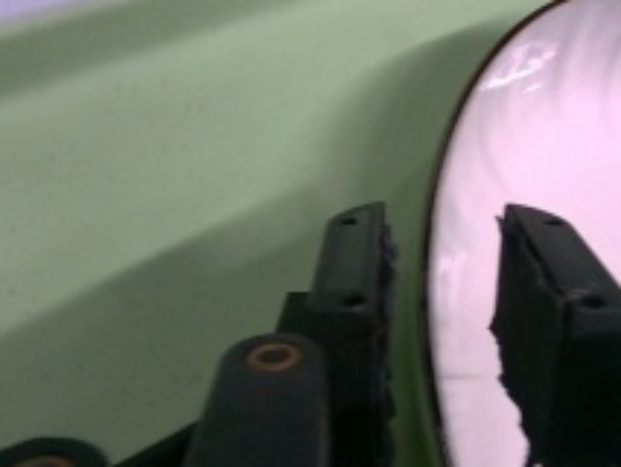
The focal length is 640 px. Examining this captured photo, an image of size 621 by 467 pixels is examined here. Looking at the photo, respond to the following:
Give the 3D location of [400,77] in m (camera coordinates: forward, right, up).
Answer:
(0.157, 0.023, 0.039)

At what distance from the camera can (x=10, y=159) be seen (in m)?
0.12

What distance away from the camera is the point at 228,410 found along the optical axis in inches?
2.50

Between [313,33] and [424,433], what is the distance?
0.09m

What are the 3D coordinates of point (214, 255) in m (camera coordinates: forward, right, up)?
(0.126, -0.018, -0.004)

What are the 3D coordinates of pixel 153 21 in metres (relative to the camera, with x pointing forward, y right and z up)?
(0.130, -0.031, 0.042)

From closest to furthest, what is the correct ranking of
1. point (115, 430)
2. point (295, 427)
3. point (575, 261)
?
point (295, 427) → point (575, 261) → point (115, 430)

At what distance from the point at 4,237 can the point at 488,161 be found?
0.10 meters

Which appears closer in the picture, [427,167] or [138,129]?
[138,129]

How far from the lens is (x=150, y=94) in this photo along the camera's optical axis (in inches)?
5.17

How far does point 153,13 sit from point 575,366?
10.3 centimetres

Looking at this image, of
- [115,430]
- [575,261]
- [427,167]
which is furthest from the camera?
[427,167]

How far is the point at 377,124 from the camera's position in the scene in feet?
0.49

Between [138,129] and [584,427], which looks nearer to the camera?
[584,427]

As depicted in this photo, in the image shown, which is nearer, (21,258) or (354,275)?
(354,275)

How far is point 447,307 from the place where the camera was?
0.410 ft

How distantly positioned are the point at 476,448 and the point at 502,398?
1.3cm

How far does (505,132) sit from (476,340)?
0.05m

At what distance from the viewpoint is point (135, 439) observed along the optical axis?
4.40 inches

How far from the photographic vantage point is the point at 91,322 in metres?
0.12

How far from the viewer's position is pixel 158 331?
0.12m

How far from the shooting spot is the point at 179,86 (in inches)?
5.29

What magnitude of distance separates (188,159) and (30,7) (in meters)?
0.04
